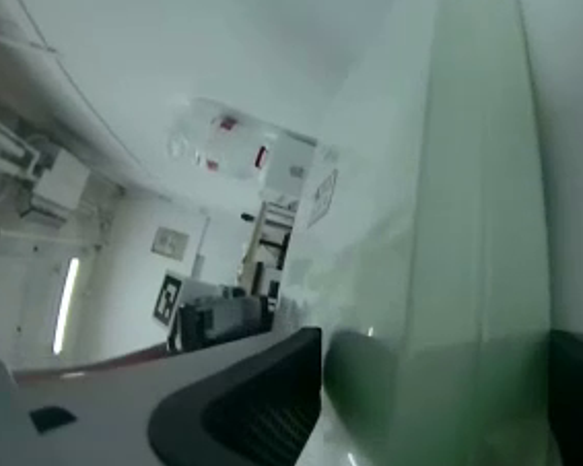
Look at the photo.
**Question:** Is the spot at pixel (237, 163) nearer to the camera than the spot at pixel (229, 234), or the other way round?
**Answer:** spot at pixel (237, 163)

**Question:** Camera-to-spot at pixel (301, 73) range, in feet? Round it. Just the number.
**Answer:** 3

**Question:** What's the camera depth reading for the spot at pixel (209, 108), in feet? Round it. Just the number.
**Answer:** 5

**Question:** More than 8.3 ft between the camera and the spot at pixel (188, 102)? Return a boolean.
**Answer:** False

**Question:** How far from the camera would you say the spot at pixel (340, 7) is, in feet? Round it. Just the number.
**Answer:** 2

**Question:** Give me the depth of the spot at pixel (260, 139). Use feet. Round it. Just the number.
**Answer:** 5

